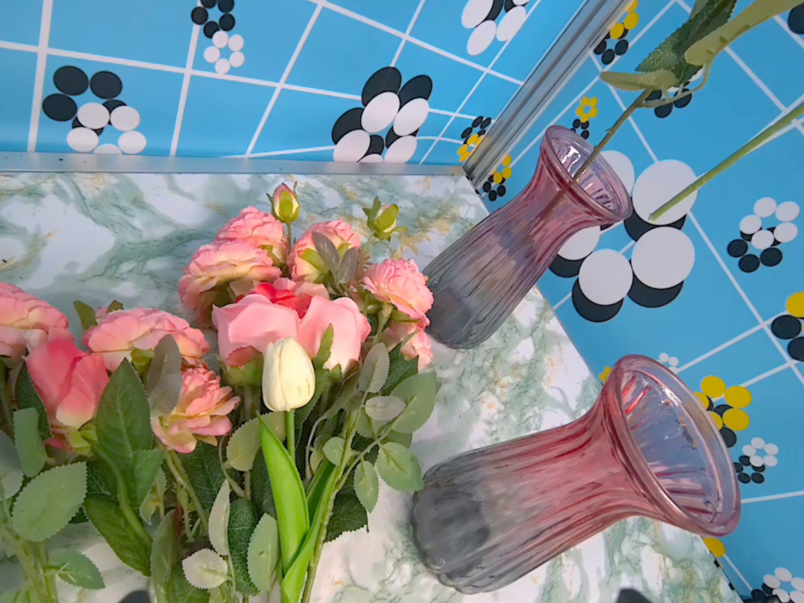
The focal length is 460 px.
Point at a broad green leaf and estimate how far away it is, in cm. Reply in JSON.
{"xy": [45, 507], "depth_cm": 24.9}
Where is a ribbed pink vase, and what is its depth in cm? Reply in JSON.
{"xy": [511, 502], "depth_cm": 31.1}
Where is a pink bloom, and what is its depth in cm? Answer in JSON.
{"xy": [207, 401], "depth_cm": 30.6}
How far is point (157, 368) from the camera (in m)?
0.30
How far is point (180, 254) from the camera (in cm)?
41.9
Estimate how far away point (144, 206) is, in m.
0.42
